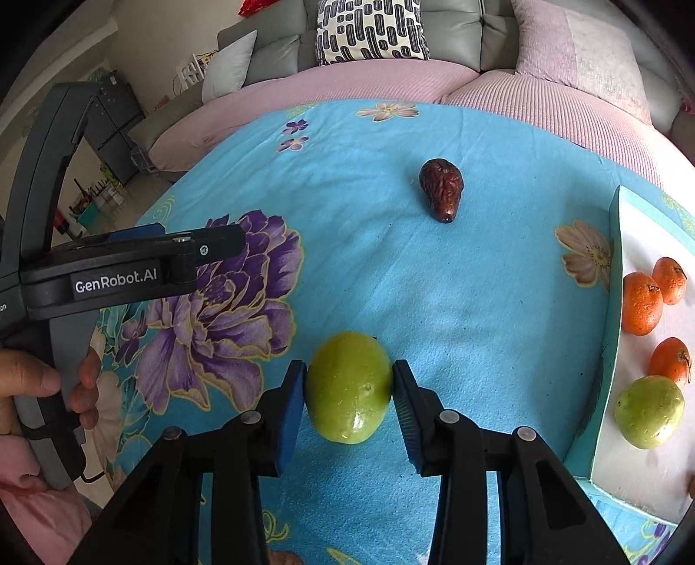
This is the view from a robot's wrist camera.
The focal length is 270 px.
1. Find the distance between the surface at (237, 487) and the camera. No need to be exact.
Roughly 2 in
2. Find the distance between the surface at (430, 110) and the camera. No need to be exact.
Roughly 11 in
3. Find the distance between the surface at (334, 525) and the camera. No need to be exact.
Roughly 4 in
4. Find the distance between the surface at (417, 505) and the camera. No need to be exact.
Roughly 4 in
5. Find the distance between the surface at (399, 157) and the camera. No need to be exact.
Roughly 9 in
